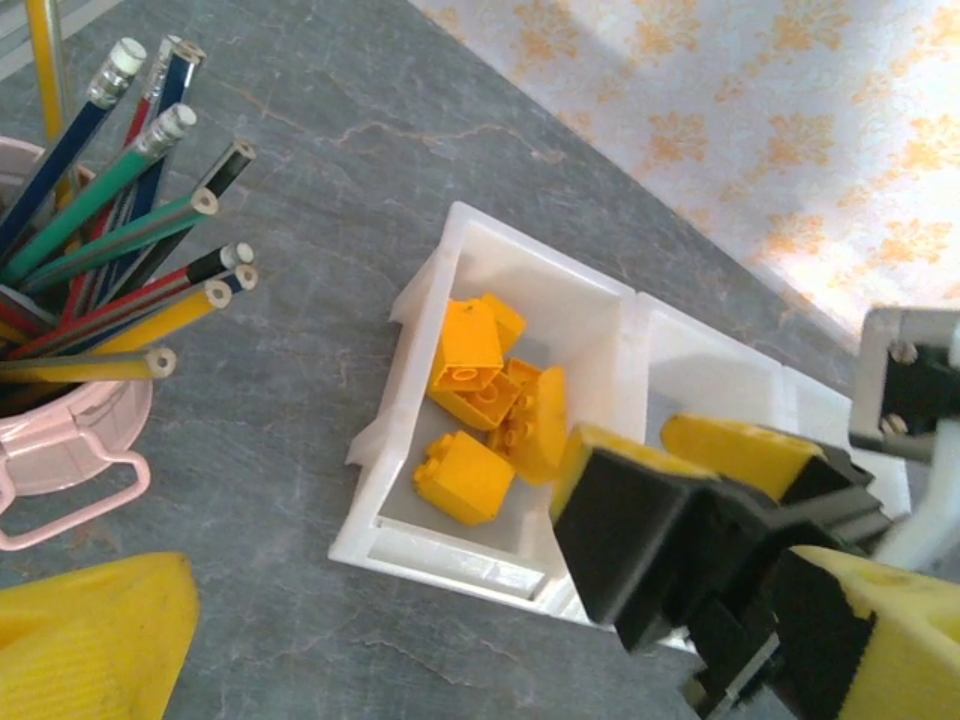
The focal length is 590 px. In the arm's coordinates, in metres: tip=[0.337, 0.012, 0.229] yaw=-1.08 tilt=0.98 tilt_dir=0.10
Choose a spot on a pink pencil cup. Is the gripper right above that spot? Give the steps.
Pink pencil cup: pixel (60, 449)
Going straight down, the gripper lands at: (252, 608)
Gap right in the image ≈ -0.080 m
Gap up in the image ≈ 0.046 m
Image right, in the arm's axes = (cos(yaw), sin(yaw)) = (cos(-1.08), sin(-1.08)) = (0.471, -0.882)
Image up, in the arm's axes = (-sin(yaw), cos(yaw)) = (0.882, 0.471)
Move = gap right * image right + gap up * image up = -0.080 * (0.471, -0.882) + 0.046 * (0.882, 0.471) = (0.003, 0.092) m
Goal = tip + move = (0.337, 0.012) + (0.003, 0.092) = (0.340, 0.104) m
Distance to move = sqrt(0.003^2 + 0.092^2) = 0.092 m
Lined up (within 0.02 m)? 0.092 >= 0.02, so no
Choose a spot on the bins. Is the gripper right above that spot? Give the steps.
Bins: pixel (405, 434)
Going straight down, the gripper lands at: (252, 608)
Gap right in the image ≈ 0.040 m
Gap up in the image ≈ 0.067 m
Image right, in the arm's axes = (cos(yaw), sin(yaw)) = (cos(-1.08), sin(-1.08)) = (0.471, -0.882)
Image up, in the arm's axes = (-sin(yaw), cos(yaw)) = (0.882, 0.471)
Move = gap right * image right + gap up * image up = 0.040 * (0.471, -0.882) + 0.067 * (0.882, 0.471) = (0.078, -0.004) m
Goal = tip + move = (0.337, 0.012) + (0.078, -0.004) = (0.415, 0.008) m
Distance to move = sqrt(0.078^2 + (-0.004)^2) = 0.078 m
Lined up (within 0.02 m)? 0.078 >= 0.02, so no
